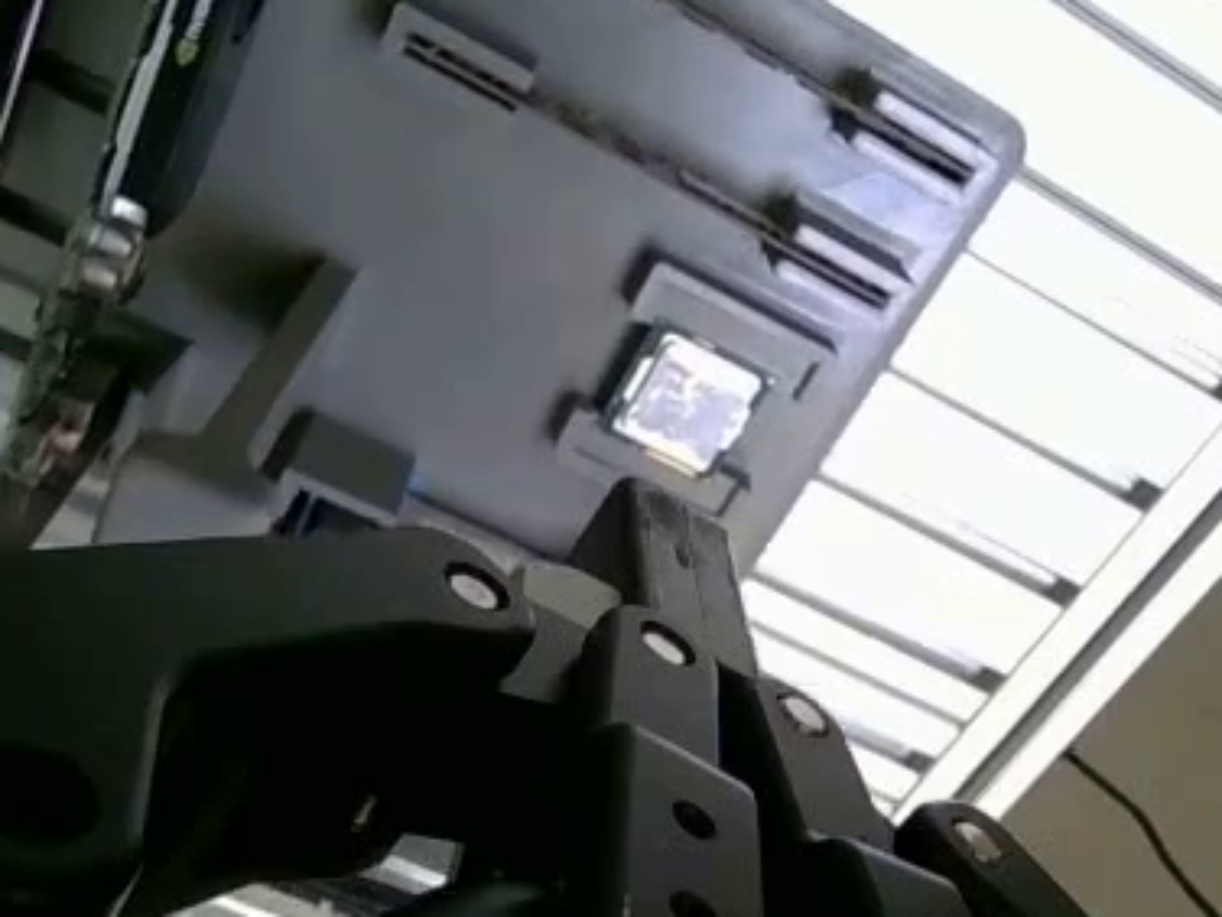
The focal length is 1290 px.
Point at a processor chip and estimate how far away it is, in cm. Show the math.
Pixel: (687, 398)
Edges: (632, 374), (743, 434)
Size in the image = √((743 - 632)² + (434 - 374)²) = 126 px
True size ≈ 3.6 cm
Distance = focal length × true size / size in the image = 1290 × 3.6 / 126 = 36.9 cm
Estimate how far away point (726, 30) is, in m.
0.316
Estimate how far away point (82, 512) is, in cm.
39.9
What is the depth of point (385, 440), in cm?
37.5
